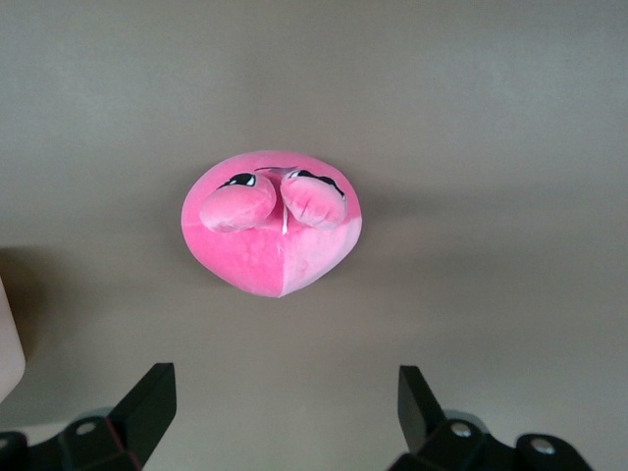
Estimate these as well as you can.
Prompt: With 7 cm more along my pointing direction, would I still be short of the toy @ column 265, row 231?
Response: Yes

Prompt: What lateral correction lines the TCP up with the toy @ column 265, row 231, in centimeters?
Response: Left 3 cm

